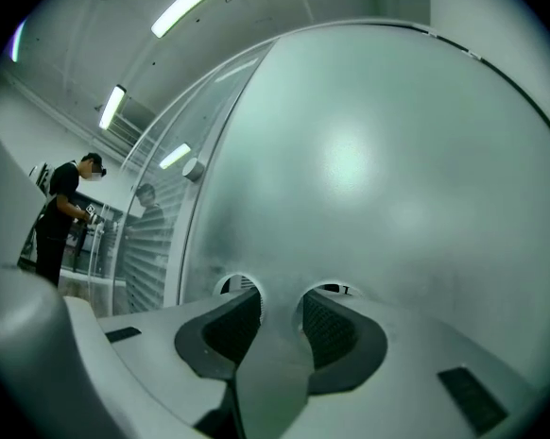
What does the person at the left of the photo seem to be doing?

The person seems to be standing and working with something held in front of them.

Depth to the door at pixel (373,162), please.

About 10.3 centimeters.

Determine whether the surface at (320,282) is positioned farther from the camera than the surface at (239,182). Reply YES or NO.

NO

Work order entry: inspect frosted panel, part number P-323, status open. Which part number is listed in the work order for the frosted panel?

The part number listed is P-323.

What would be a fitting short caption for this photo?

Gripper facing a frosted panel indoors

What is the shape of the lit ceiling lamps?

Long, narrow rectangles

